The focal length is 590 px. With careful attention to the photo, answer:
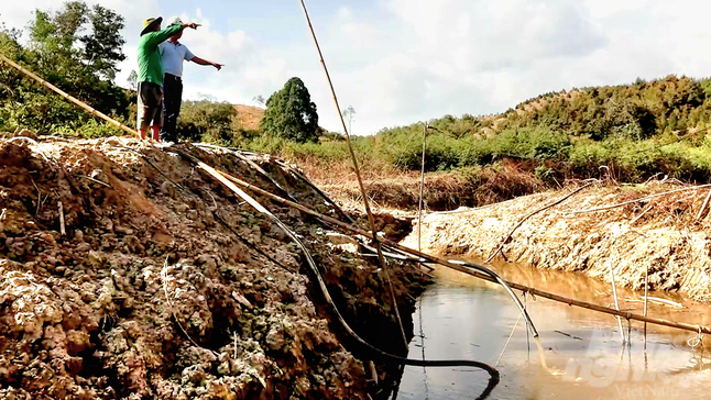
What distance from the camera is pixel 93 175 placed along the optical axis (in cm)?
382

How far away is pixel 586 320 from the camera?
273 inches

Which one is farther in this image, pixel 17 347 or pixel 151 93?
pixel 151 93

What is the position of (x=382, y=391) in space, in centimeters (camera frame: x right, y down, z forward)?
(20, 140, 432)

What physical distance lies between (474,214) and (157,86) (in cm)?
834

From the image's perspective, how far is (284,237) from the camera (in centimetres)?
490

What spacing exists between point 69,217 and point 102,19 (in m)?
21.8

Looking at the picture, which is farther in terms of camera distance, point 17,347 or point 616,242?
point 616,242

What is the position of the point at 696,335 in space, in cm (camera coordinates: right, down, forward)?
(357, 143, 624)

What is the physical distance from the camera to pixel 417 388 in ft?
15.1

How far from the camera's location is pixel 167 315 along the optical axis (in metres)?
3.02

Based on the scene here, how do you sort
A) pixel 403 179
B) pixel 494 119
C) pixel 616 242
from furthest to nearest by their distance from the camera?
pixel 494 119
pixel 403 179
pixel 616 242

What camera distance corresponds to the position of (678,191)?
9.25 m

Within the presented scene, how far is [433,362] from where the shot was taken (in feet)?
13.4

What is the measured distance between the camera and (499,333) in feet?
20.6

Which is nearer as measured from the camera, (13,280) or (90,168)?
(13,280)

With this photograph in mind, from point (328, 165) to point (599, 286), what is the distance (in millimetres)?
11231

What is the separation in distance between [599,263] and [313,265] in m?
6.75

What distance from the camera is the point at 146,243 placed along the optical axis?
3631 mm

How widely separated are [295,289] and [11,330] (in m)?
1.83

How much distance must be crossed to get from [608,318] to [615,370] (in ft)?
6.50

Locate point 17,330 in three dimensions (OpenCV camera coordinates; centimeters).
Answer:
(-143, 55, 250)

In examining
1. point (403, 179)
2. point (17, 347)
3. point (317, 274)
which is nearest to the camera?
point (17, 347)
